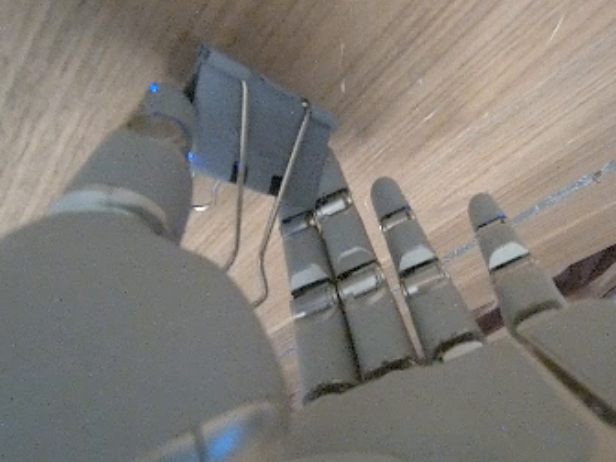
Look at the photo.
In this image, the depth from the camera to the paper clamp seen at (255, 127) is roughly 14.0 centimeters.
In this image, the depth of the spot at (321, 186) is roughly 15.5 centimeters.
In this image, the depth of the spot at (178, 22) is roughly 14.3 centimeters.
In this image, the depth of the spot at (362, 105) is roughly 19.0 centimeters.
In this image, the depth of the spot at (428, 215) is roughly 29.6 centimeters.
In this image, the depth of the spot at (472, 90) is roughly 19.6 centimeters.
